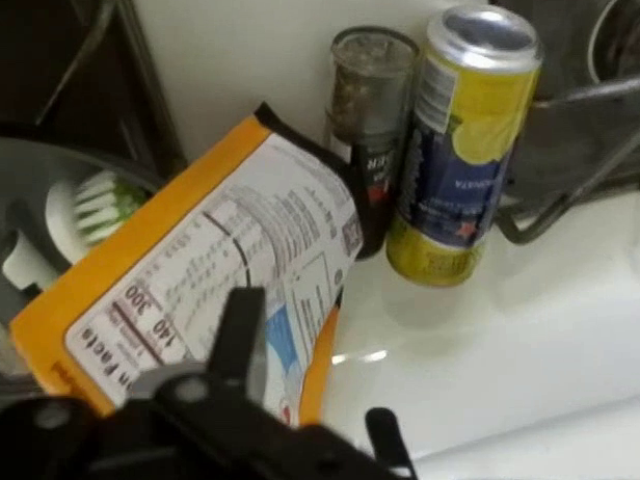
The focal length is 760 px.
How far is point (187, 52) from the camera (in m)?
0.361
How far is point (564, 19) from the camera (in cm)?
39.8
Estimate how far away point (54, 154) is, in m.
0.311
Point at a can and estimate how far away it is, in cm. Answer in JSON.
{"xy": [481, 46], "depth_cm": 34.8}
